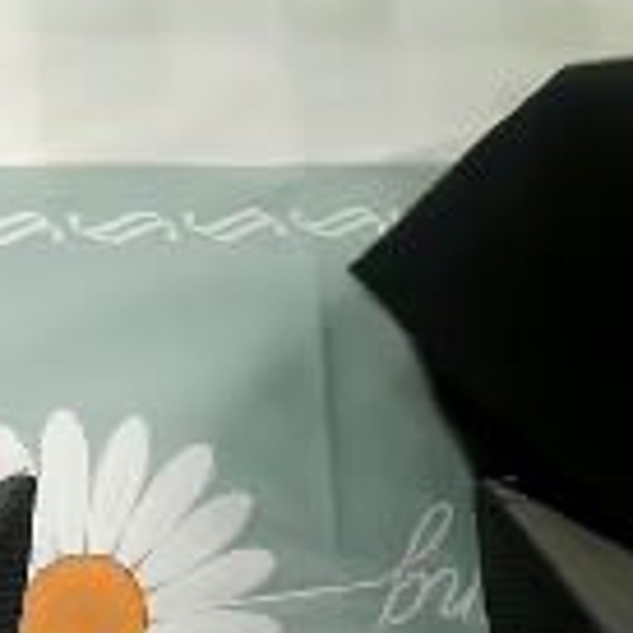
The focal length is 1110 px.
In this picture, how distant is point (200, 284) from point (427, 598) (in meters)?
0.125

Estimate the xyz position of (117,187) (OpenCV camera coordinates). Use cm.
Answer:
(-5.9, -3.9, 33.0)

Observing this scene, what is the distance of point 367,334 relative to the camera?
0.357 m

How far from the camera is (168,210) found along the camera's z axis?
1.100ft

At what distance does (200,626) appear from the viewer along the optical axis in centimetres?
32.8

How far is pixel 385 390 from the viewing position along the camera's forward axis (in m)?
0.358

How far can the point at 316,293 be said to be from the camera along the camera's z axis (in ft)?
1.154

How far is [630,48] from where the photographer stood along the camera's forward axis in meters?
0.404

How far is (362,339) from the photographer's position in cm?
35.6

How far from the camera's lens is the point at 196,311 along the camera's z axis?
33.6 centimetres

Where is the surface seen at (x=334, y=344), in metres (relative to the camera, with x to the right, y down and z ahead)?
(0.006, 0.009, 0.353)

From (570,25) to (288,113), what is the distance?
11.3 cm

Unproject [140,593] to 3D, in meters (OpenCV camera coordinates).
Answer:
(-0.051, 0.081, 0.322)

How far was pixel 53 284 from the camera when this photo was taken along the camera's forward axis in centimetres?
32.0

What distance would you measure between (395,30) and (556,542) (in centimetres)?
29.0

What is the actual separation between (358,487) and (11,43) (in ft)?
0.559

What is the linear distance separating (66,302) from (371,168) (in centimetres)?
10.9

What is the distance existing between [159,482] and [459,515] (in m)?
0.102
